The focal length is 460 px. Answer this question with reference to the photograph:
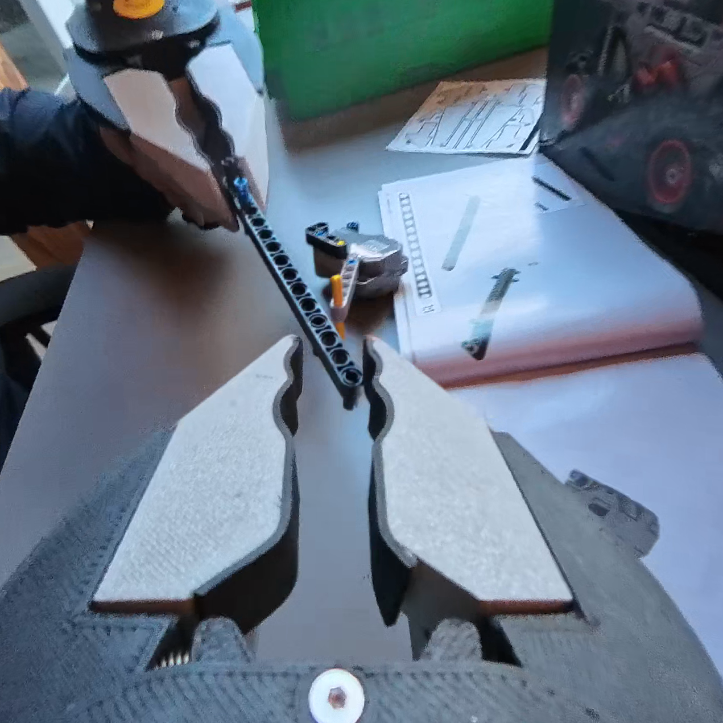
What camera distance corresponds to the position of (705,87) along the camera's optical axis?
0.673 ft

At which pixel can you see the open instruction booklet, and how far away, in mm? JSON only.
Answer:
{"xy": [545, 288], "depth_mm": 234}

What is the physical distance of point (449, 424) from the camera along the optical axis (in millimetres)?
98

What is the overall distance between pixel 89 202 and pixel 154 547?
42.1cm

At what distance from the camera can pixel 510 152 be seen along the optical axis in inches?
13.57

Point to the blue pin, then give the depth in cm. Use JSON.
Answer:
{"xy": [241, 188], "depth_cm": 18.4}

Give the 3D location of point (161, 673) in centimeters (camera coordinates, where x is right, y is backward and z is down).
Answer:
(-2.3, -4.9, 3.6)

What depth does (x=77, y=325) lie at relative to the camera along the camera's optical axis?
307 mm

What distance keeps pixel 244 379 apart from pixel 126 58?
20.6 cm

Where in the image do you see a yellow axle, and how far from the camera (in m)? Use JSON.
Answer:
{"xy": [337, 291], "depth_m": 0.212}

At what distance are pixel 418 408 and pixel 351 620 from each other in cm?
10.5

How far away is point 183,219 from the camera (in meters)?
0.374

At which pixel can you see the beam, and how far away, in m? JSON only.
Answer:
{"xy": [297, 288], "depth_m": 0.160}

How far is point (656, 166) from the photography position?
242mm

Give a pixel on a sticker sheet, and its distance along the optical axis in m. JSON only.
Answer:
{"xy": [474, 123], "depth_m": 0.381}

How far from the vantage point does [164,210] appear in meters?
0.379

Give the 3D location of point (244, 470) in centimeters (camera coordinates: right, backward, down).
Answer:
(-2.2, -8.3, 2.1)

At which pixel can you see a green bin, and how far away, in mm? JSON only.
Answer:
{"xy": [380, 16], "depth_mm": 393}

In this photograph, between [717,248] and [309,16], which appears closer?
[717,248]

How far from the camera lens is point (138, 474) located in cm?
8.1

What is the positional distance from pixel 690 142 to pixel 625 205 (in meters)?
0.054
